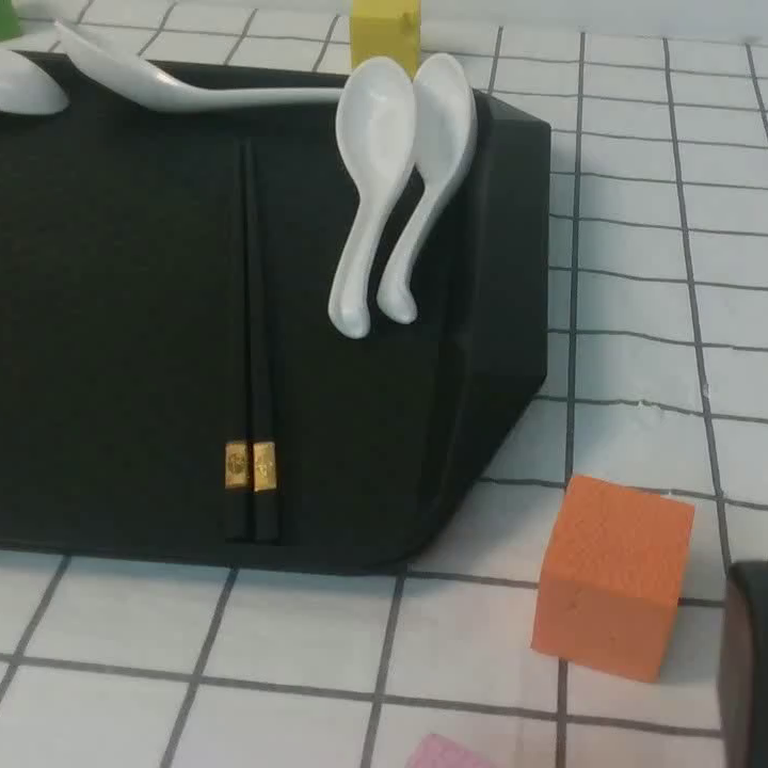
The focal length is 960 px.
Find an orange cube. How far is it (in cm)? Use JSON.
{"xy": [617, 576], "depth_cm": 22.7}
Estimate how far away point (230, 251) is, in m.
0.368
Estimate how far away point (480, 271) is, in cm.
32.7
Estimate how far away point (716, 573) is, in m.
0.269
